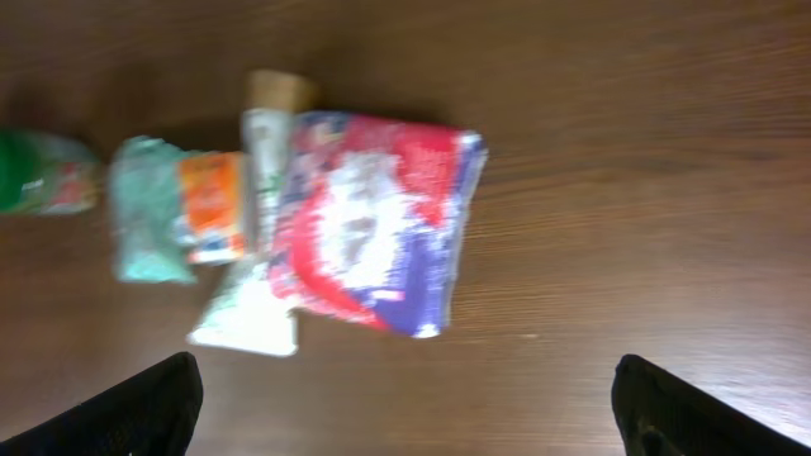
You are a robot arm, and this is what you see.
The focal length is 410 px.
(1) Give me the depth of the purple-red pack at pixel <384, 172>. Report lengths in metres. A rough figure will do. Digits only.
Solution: 0.25
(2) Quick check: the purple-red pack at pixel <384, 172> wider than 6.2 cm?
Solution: Yes.
